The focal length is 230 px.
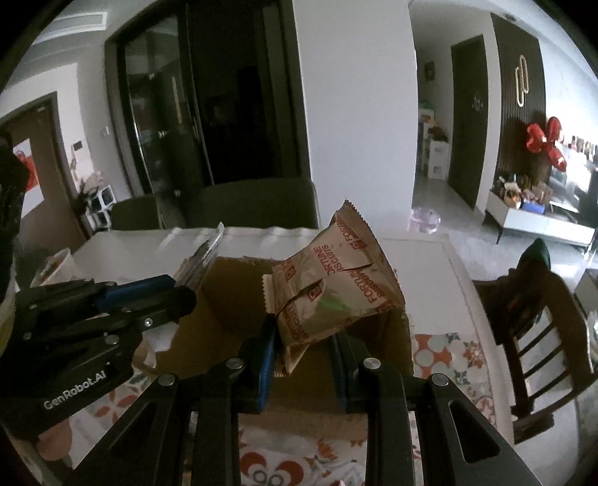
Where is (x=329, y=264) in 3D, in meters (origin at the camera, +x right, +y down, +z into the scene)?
(0.012, 0.003, 0.099)

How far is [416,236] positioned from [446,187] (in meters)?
2.93

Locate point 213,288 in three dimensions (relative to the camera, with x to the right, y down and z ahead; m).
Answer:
(-0.113, 0.039, 0.274)

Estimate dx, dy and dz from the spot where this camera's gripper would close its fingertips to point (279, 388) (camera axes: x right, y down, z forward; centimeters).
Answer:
(-3.0, 12.8, 12.6)

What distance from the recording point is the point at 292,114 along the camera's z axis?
1.14m

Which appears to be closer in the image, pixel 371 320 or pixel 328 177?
pixel 371 320

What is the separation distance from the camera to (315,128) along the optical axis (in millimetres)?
1078

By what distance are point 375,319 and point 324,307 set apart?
184 mm

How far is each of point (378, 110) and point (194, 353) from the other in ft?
4.06

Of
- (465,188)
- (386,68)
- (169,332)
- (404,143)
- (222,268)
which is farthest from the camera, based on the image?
(465,188)

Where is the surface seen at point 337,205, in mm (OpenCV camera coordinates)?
(209, -312, 1340)

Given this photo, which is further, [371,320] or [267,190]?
[267,190]

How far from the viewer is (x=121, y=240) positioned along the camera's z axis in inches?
26.49

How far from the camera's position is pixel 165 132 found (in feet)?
4.28

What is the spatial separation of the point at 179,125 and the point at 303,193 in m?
1.34

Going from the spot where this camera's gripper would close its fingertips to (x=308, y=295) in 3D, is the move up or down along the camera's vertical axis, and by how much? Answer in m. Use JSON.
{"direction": "up", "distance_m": 0.020}

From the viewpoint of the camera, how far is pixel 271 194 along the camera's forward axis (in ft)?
1.98

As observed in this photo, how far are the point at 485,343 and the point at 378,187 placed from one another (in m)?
1.11

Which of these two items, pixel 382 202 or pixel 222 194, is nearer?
pixel 222 194

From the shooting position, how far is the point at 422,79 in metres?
2.60

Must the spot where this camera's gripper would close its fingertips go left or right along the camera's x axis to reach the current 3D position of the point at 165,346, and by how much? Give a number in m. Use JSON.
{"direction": "left", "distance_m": 0.090}

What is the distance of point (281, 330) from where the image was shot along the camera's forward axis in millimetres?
104

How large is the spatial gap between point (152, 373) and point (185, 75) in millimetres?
1675

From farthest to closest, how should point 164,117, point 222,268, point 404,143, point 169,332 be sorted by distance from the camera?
point 164,117 → point 404,143 → point 222,268 → point 169,332

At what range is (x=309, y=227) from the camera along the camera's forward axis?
603 millimetres

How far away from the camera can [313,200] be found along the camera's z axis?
1.926 ft

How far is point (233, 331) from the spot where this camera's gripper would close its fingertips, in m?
0.24
